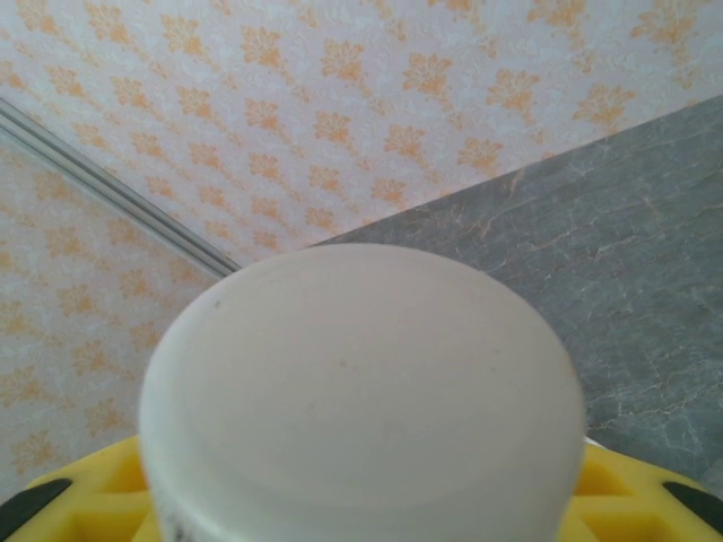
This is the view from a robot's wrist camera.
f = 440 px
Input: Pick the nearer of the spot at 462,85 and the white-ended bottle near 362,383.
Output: Weighing the spot at 462,85 against the white-ended bottle near 362,383 for camera distance, the nearer is the white-ended bottle near 362,383.
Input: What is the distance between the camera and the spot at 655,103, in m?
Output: The camera sees the spot at 655,103 at a depth of 0.445 m.
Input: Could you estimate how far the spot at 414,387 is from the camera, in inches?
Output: The estimated depth of the spot at 414,387 from the camera is 2.4 in.
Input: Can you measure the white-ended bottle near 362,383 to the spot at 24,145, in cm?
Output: Measured in 3D, the distance from the white-ended bottle near 362,383 to the spot at 24,145 is 83.9 cm.
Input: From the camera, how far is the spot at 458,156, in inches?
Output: The spot at 458,156 lies at roughly 21.9 in from the camera.
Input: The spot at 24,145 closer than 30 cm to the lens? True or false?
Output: false
